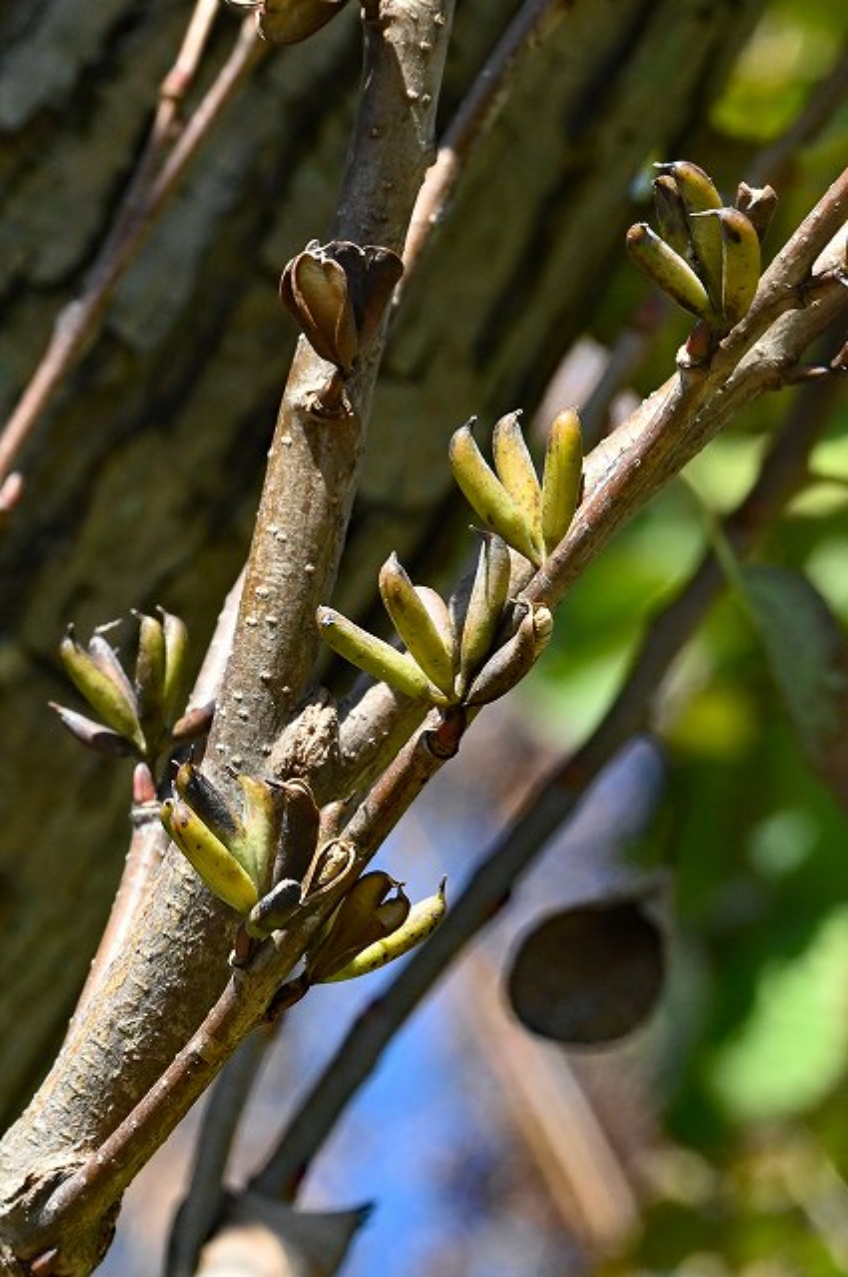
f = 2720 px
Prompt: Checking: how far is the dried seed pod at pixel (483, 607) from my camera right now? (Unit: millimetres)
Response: 243 mm

